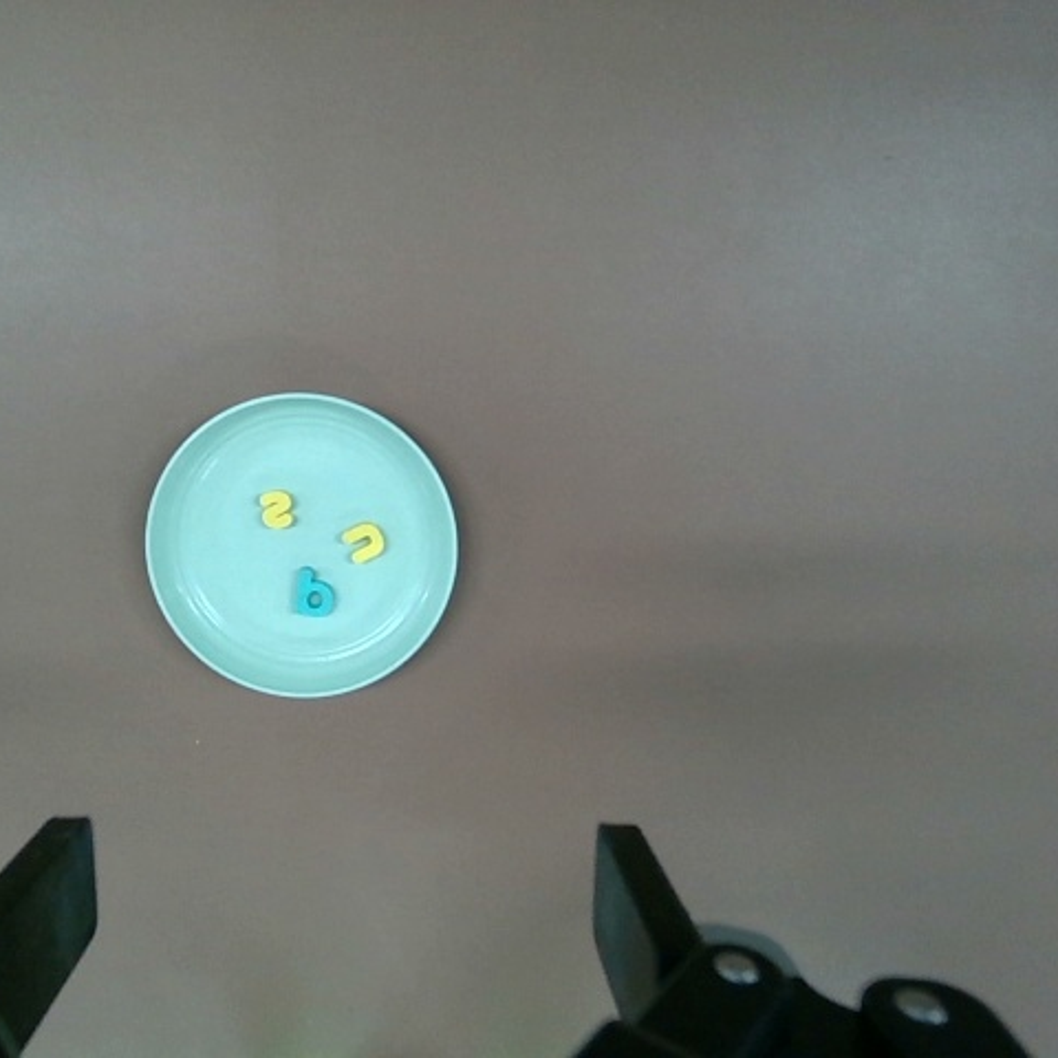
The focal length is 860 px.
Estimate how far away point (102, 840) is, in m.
0.614
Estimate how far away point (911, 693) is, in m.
0.584
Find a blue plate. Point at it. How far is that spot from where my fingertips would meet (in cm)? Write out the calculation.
Where the fingertips would meet: at (352, 843), depth ≈ 16.4 cm
Blue plate: at (263, 585), depth ≈ 56.6 cm
Ahead = object depth − fingertip depth = 56.6 − 16.4 = 40.2 cm
Right of the fingertips ≈ -8.6 cm
Down from the fingertips ≈ -2.5 cm
Straight-line distance = √(ahead² + right² + down²) = √(40.2² + (-8.6)² + (-2.5)²) = 41.2 cm
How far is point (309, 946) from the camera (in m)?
0.628
